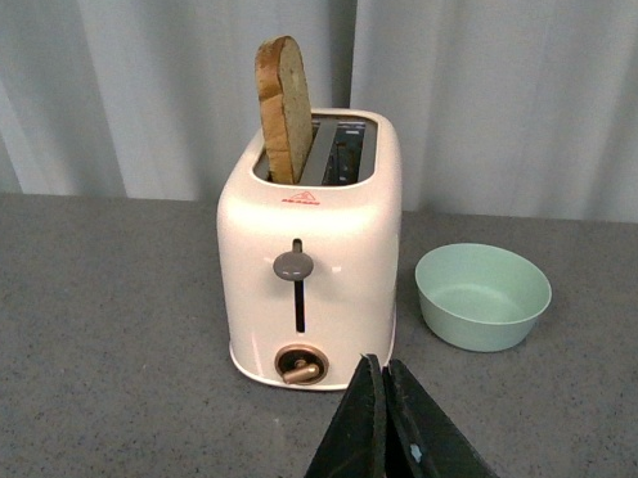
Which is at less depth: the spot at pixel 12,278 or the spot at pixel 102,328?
the spot at pixel 102,328
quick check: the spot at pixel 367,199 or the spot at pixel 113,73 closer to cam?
the spot at pixel 367,199
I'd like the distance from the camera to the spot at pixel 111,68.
61.0 cm
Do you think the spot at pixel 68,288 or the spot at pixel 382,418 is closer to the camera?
the spot at pixel 382,418
